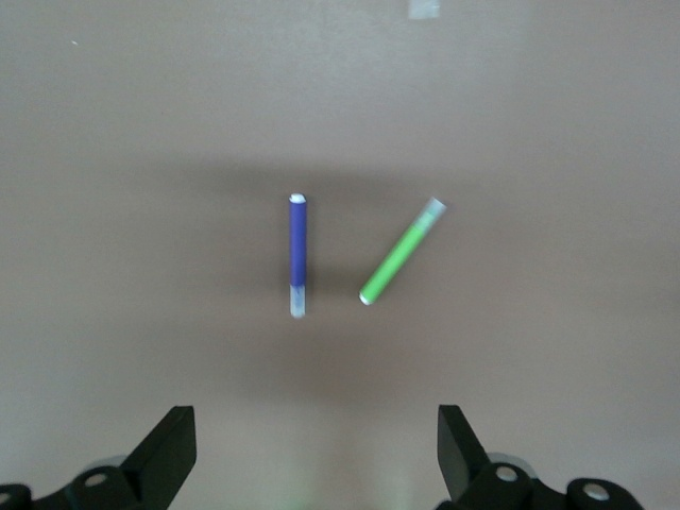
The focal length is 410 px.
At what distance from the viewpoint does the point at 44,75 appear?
337mm

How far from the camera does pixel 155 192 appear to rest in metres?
0.377

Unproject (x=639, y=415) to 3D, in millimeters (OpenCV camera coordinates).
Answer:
(358, 189, 494)

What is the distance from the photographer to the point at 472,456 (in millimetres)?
115

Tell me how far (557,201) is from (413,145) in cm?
14.9

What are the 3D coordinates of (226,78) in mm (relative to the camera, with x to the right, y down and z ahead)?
(-97, -151, 340)

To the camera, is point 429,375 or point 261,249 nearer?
point 261,249

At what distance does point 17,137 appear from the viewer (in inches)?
14.01

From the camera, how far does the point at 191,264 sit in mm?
406

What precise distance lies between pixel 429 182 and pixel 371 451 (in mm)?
337

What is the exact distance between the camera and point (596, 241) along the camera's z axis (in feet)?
1.324

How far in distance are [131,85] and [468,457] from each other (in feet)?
1.211

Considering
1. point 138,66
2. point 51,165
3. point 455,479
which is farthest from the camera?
point 51,165

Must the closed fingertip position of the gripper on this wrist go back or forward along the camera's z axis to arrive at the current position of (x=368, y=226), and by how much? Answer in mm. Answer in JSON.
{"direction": "forward", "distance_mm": 229}

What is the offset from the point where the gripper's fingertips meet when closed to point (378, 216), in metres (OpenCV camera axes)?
(0.044, -0.103, 0.225)

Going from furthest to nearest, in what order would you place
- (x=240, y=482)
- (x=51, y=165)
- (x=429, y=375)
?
(x=240, y=482) > (x=429, y=375) > (x=51, y=165)

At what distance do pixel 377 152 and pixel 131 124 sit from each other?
0.706 feet

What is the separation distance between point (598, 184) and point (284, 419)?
1.364ft

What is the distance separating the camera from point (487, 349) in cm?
45.1

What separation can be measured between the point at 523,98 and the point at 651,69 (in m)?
0.107

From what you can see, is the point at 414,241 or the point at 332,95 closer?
the point at 332,95

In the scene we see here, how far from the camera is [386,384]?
46.7 centimetres

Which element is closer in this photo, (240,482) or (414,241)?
(414,241)

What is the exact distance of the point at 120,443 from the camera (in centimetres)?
49.7

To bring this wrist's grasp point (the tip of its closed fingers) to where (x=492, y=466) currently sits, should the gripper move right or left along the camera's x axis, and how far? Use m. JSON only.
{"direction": "right", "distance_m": 0.050}

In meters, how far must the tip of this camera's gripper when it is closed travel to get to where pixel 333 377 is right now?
0.306

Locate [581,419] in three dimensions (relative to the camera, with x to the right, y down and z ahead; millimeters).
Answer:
(288, 193, 494)
